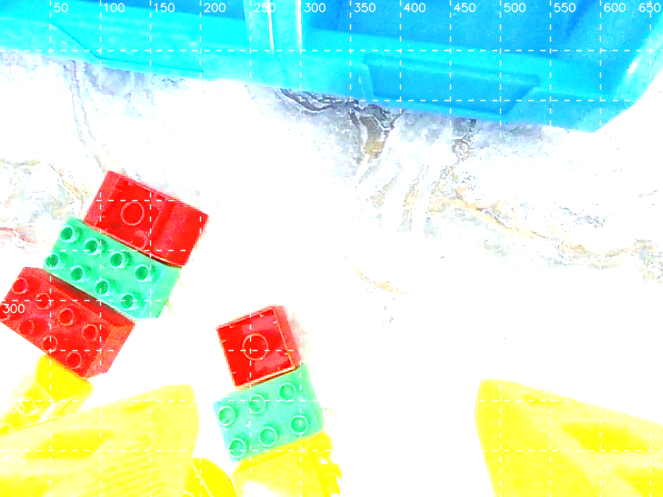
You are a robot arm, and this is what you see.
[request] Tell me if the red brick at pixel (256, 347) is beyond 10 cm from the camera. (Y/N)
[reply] Y
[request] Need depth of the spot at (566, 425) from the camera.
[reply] about 7.0 cm
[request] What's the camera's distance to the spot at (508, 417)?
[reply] about 7.8 cm
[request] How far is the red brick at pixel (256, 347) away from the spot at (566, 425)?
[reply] about 15.3 cm
